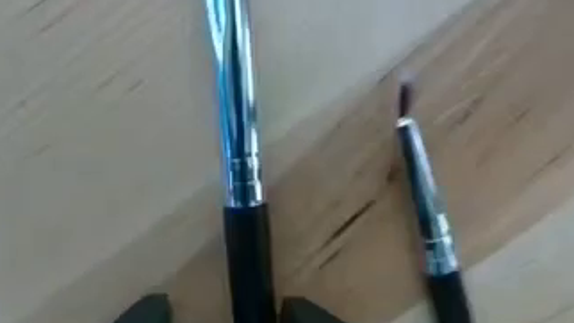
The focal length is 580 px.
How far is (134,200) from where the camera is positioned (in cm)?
9.2

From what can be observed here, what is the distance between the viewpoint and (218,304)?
0.099 metres

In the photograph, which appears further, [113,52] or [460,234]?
[460,234]

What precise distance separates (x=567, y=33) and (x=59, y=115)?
0.085 m

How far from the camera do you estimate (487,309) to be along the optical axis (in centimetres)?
11.5

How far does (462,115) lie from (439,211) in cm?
1.7

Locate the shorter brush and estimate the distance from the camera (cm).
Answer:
(430, 240), 10.8 cm

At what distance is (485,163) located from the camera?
0.109 meters

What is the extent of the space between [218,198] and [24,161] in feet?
0.105

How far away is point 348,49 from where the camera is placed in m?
0.098

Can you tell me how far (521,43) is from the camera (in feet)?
0.351

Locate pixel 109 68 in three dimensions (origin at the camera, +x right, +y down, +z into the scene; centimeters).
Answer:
(-2.7, -1.4, 8.8)

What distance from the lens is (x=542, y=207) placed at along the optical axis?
0.114m

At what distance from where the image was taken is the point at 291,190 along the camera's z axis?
0.327 feet

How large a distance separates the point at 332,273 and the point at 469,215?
0.088 ft

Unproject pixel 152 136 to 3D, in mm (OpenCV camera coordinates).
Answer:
(-22, -4, 92)

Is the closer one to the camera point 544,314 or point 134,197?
point 134,197

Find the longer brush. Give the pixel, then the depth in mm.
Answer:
(234, 168), 94 mm
